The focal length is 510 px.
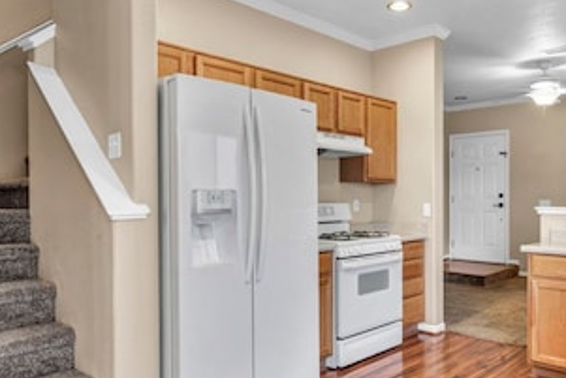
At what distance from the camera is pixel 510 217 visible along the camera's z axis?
7.22 meters

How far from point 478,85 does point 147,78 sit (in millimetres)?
5234

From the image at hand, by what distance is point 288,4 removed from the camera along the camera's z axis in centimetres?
399

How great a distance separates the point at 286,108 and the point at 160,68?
0.81 m

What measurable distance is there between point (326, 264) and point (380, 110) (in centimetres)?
163

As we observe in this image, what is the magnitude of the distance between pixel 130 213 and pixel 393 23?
294cm

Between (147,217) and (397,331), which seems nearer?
(147,217)

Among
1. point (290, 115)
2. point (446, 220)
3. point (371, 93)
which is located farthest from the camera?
point (446, 220)

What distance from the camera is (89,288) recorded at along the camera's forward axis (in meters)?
2.46

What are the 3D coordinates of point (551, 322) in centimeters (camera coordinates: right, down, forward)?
(170, 84, 303)

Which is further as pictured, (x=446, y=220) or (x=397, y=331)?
(x=446, y=220)

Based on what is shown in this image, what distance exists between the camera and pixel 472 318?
4.74 meters

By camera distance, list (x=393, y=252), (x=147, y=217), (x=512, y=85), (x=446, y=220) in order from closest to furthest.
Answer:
(x=147, y=217) < (x=393, y=252) < (x=512, y=85) < (x=446, y=220)

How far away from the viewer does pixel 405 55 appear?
458 cm

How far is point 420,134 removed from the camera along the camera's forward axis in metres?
4.42

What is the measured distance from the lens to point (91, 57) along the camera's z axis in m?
2.70

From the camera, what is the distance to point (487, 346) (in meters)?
3.86

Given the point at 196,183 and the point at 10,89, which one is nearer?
the point at 196,183

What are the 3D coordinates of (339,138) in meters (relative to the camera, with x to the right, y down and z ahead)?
(0.47, -0.40, 4.03)

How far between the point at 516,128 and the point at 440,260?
12.6 feet

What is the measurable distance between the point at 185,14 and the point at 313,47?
3.95ft

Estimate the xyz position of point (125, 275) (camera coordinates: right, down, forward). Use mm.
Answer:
(-667, 379, 2348)

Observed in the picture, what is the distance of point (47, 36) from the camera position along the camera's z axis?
10.1 ft
